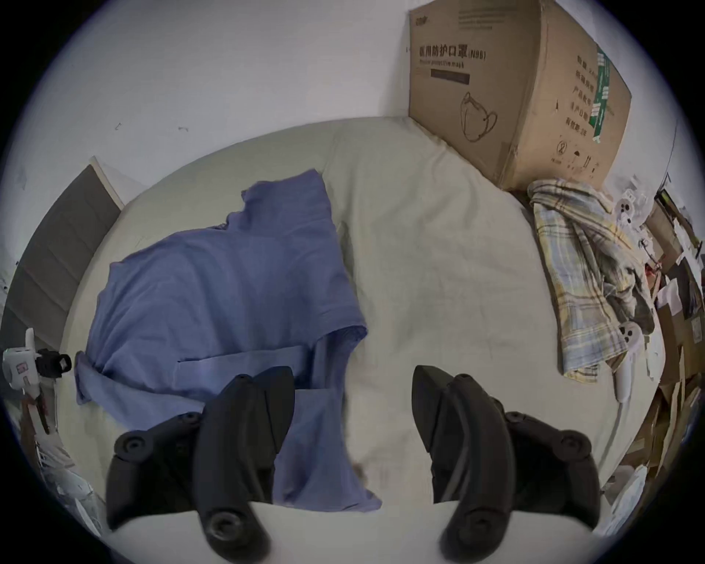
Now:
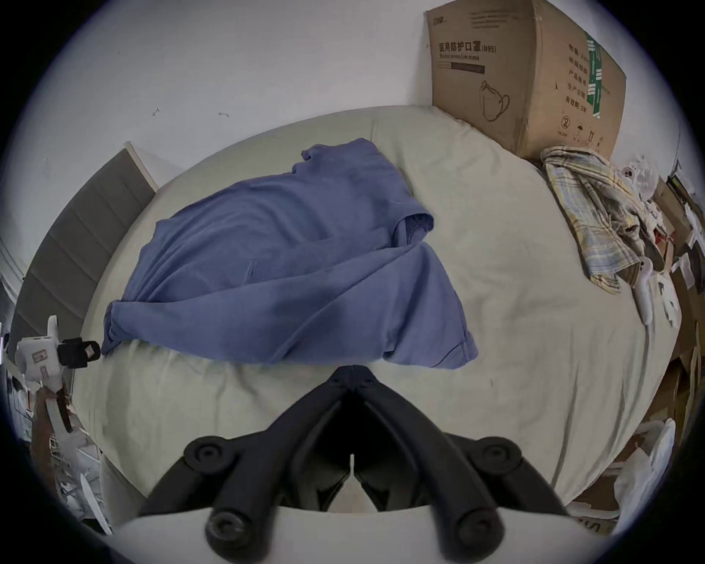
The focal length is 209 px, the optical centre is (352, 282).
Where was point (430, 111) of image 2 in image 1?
[404, 125]
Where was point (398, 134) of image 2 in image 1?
[357, 163]
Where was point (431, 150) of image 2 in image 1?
[391, 190]
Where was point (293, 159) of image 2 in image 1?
[235, 198]
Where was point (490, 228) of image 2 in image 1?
[445, 326]
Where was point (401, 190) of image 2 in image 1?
[332, 278]
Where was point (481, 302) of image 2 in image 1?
[408, 437]
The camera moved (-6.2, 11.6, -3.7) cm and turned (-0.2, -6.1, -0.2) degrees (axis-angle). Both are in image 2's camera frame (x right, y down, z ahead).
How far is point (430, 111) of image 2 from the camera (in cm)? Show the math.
Same point in image 1: (404, 125)
Lens distortion: too large to triangulate
Depth: about 58.0 cm
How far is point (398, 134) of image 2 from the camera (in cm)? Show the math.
Same point in image 1: (357, 163)
Lens distortion: too large to triangulate
Depth: about 43.0 cm
